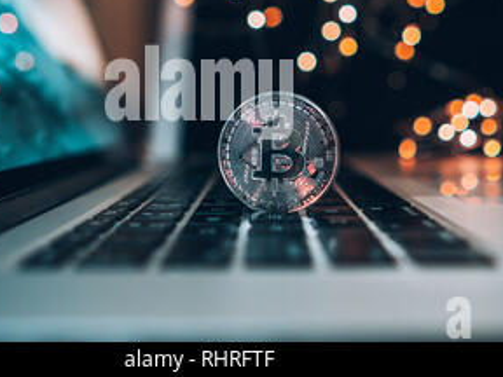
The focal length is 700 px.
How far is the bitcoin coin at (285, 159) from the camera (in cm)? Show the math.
Edge pixels: (216, 153), (340, 153)
Real size ~ 4.1 cm
Size in the image = 340 - 216 = 124 px
Depth = focal length * real size / size in the image = 700 * 4.1 / 124 = 23.1 cm
